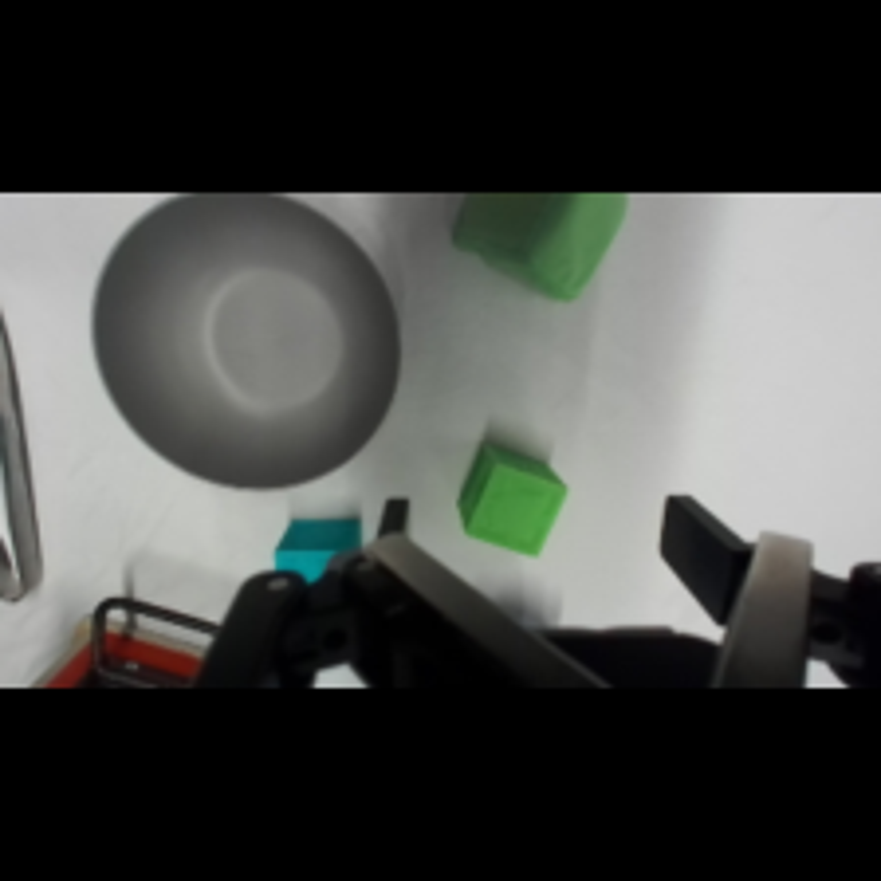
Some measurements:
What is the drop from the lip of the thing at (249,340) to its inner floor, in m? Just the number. 0.06
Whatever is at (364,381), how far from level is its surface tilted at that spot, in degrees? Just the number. 55
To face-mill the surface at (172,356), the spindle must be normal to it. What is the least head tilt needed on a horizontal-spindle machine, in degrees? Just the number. 34
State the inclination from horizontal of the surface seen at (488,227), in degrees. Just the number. 43
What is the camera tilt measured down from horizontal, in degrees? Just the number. 75
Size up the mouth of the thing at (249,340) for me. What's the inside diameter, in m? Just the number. 0.17
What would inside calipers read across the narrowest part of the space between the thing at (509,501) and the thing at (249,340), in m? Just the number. 0.08
